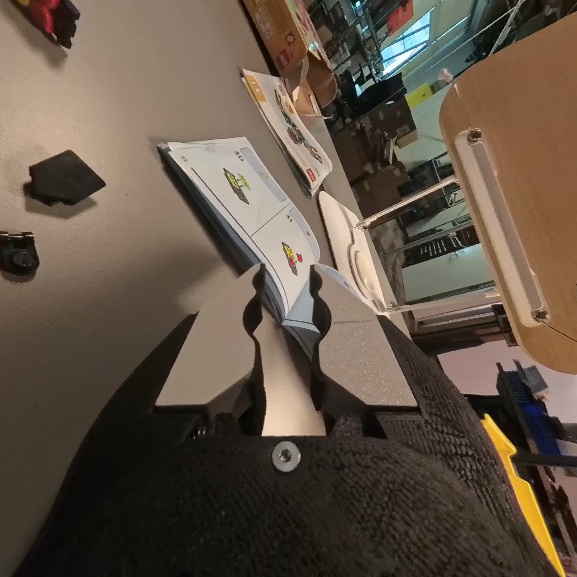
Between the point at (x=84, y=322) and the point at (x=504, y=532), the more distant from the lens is the point at (x=84, y=322).
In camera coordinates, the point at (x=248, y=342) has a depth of 0.082 metres.
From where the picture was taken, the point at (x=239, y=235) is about 0.159 metres away.
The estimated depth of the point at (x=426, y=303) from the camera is 0.339 metres.
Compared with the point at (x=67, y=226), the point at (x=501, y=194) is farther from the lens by 0.142 metres.
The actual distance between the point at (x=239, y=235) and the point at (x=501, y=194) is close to 0.259 metres.
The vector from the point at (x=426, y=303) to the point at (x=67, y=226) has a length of 0.375 metres.
